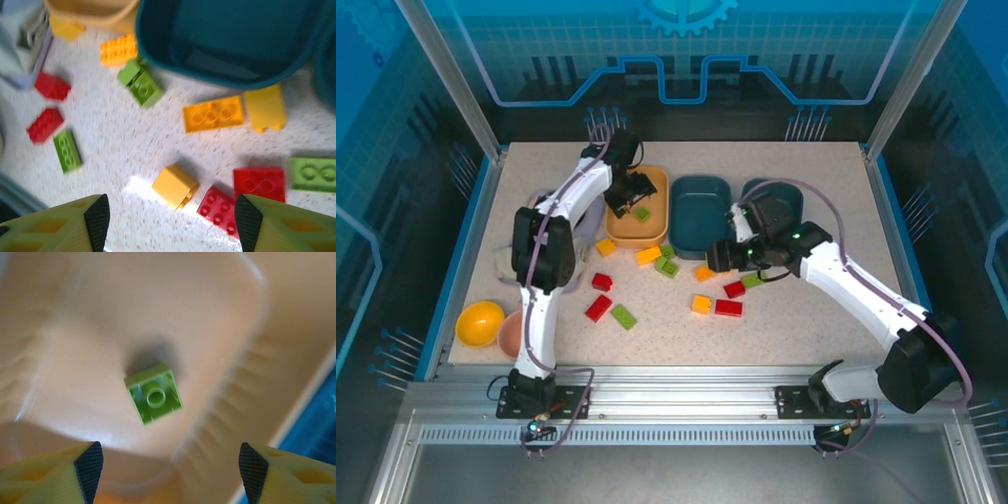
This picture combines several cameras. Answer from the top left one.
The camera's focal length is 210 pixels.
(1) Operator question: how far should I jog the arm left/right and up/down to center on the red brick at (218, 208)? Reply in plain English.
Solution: Pointing the fingers straight at the red brick at (218, 208) calls for a shift of 2.0 inches to the right and 4.0 inches down.
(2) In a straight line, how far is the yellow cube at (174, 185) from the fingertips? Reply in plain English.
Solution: The distance from the fingertips to the yellow cube at (174, 185) is 5.4 inches.
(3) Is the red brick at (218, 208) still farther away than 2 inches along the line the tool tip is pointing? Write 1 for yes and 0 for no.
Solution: 1
